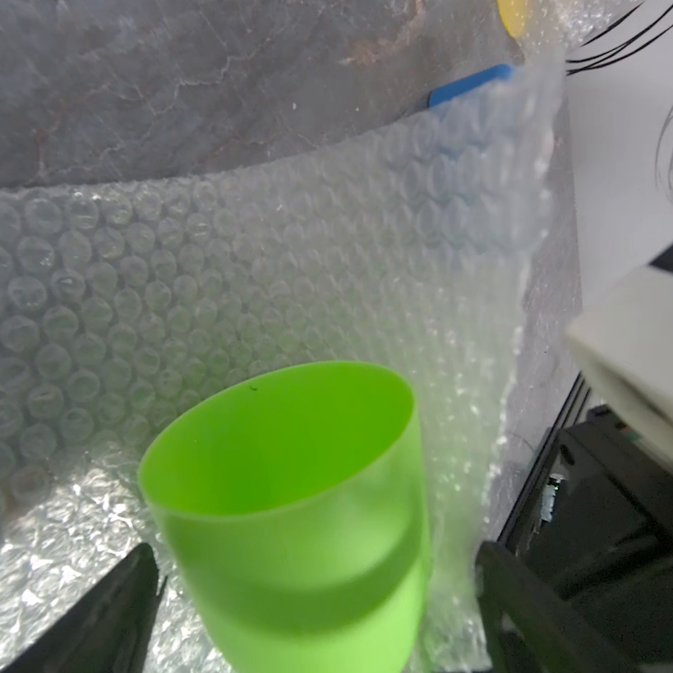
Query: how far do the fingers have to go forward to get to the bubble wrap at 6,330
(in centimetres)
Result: The approach-axis offset between the TCP and the bubble wrap at 6,330 is 3 centimetres.
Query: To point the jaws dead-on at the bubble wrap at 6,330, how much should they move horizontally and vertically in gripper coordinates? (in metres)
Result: Aligning the claw with the bubble wrap at 6,330 in the gripper frame takes 0.08 metres to the left and 0.04 metres up.
